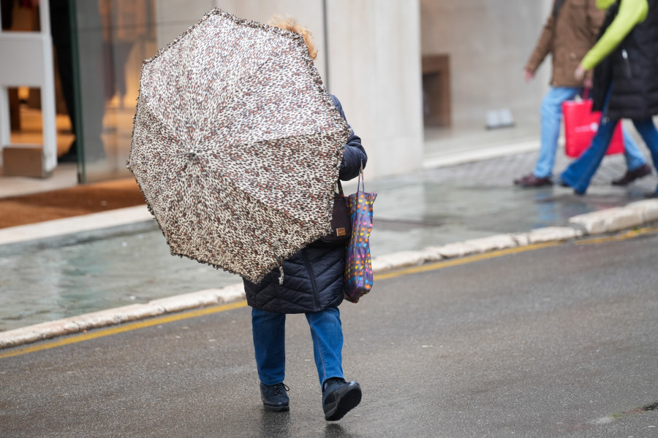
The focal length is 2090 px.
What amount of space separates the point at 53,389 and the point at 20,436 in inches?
50.0

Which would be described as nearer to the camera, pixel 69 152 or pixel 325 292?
pixel 325 292

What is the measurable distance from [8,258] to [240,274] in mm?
8519

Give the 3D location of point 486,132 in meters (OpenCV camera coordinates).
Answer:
(2.25, -1.24, 29.86)

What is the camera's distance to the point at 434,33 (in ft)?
91.9

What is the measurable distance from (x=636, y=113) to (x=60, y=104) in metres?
11.7

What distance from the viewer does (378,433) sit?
874 centimetres

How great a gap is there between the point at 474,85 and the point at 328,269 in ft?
69.8

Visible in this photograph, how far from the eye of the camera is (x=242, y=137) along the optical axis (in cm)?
792

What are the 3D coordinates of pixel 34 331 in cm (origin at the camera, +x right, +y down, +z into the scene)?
(-173, 66, 1227)

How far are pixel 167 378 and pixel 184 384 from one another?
24 centimetres

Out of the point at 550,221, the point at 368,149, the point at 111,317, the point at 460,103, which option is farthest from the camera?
the point at 460,103

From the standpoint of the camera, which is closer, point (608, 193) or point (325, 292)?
point (325, 292)

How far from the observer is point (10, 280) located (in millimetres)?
15000

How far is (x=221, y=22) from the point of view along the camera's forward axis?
8.36 metres

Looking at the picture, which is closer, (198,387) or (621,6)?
(198,387)

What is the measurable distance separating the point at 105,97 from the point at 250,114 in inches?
644

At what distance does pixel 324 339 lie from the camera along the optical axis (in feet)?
28.9

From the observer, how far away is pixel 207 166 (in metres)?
7.95

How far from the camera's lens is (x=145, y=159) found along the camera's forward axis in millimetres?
8633

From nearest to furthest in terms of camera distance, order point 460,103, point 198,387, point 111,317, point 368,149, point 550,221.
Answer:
point 198,387 → point 111,317 → point 550,221 → point 368,149 → point 460,103

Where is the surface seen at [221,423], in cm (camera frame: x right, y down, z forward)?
(-47, 89, 916)

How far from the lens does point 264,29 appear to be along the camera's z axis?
823 centimetres
